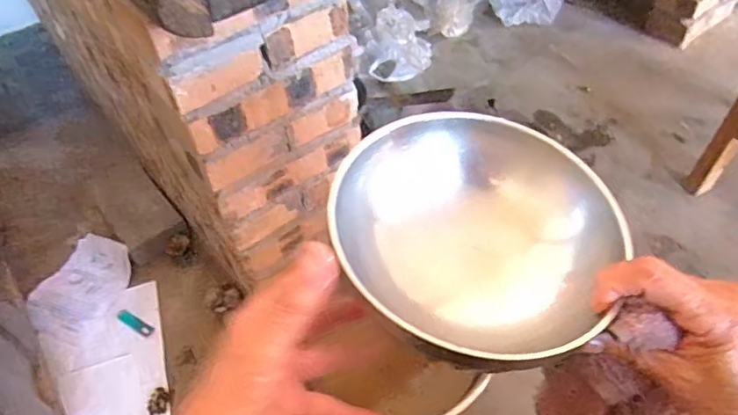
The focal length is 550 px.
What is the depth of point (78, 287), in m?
1.007
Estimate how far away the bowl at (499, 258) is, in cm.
31.8
